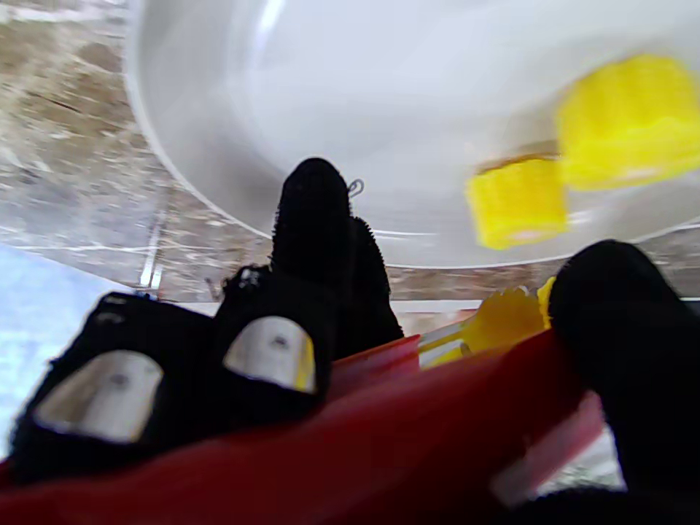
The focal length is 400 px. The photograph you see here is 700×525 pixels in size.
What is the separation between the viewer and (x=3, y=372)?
2.148m

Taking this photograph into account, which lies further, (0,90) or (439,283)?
(439,283)

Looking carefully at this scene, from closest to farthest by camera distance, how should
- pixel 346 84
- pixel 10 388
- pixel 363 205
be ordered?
pixel 346 84
pixel 363 205
pixel 10 388

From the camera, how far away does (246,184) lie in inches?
8.81

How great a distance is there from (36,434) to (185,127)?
0.153 m

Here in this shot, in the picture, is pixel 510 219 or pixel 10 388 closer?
pixel 510 219

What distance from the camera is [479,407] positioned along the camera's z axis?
0.068m

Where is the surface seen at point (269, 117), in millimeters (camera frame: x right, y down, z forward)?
(-39, -70, 190)

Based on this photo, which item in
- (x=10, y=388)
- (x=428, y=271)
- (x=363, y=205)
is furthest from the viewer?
(x=10, y=388)

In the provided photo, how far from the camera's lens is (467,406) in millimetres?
67

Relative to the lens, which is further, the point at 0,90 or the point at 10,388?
the point at 10,388

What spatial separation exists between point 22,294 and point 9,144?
9.123ft

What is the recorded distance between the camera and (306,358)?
62 millimetres

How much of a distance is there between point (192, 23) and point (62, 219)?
0.314 m

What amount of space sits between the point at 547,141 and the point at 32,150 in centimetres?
30.6

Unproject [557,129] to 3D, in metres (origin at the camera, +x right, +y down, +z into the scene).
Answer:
(0.092, -0.059, 0.187)

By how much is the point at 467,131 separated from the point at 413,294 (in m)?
0.327

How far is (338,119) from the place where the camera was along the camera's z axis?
0.625ft

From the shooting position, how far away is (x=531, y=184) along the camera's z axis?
7.98 inches

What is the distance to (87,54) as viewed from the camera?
0.547 ft

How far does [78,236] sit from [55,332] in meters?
2.348

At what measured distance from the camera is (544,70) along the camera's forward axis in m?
0.159

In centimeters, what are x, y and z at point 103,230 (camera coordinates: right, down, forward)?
(-24.5, -3.2, 37.3)
